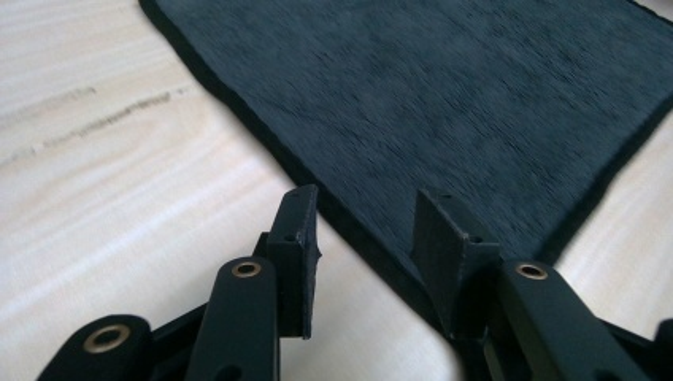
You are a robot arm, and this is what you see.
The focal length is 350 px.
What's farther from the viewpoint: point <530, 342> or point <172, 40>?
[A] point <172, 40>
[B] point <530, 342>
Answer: [A]
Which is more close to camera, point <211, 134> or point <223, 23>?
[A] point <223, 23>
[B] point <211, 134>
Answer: [B]
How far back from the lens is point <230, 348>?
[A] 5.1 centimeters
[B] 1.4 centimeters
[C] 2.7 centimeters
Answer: [A]
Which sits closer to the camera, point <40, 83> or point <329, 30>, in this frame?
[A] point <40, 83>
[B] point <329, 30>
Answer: [A]
